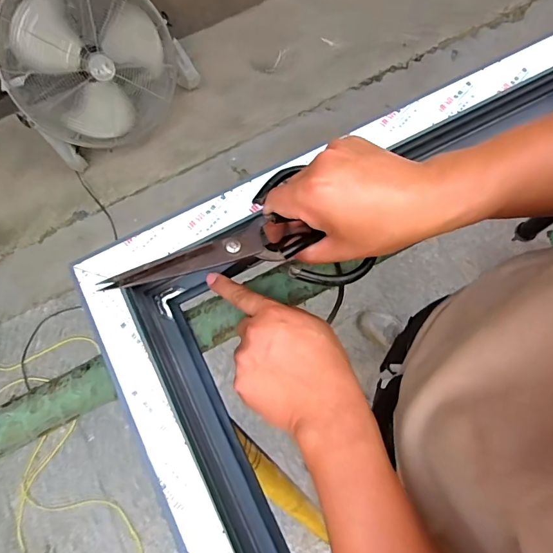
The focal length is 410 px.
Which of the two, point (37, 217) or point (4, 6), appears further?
point (37, 217)

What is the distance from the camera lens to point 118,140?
1.635 meters

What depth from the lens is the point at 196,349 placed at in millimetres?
443

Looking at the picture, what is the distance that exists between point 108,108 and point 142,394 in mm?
1469

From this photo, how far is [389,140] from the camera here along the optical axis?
39.8 cm

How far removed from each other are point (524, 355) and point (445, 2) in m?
2.086

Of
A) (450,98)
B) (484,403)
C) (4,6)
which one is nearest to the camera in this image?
(484,403)

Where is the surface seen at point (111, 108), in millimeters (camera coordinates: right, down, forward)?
(-607, -621, 1539)

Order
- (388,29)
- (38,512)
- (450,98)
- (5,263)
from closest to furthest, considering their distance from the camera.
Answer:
(450,98) < (38,512) < (5,263) < (388,29)

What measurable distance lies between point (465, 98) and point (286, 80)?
151.5 cm

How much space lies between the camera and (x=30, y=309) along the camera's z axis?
5.490ft

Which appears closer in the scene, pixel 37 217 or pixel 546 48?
pixel 546 48

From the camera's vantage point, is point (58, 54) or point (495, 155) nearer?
point (495, 155)

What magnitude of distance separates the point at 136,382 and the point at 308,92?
1.655m

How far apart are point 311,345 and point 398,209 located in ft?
0.460

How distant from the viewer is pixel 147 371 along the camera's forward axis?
0.366 metres

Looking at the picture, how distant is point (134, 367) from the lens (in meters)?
0.367

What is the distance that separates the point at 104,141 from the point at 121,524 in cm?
140.2

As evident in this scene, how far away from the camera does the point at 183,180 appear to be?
1.677 meters

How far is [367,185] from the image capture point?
0.306 meters

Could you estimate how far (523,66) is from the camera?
1.316ft

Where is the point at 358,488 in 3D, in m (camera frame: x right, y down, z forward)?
(0.062, 0.159, 0.307)

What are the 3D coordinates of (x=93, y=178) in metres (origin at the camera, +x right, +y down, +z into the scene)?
(-0.737, -0.399, 1.693)
